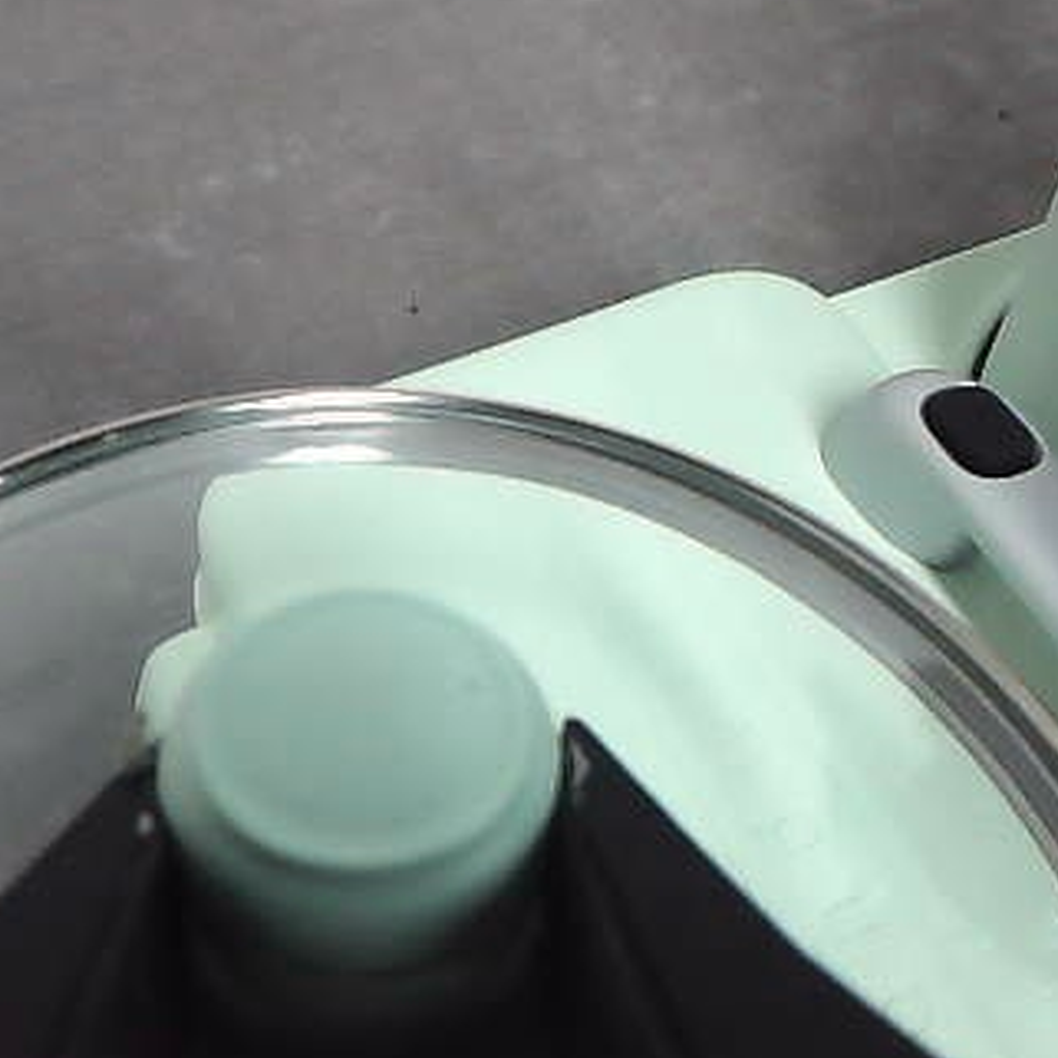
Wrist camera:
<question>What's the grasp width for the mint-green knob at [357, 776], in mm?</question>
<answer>Around 25 millimetres, I'd say.</answer>
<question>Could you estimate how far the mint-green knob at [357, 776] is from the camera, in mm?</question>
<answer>About 100 millimetres from the camera.</answer>
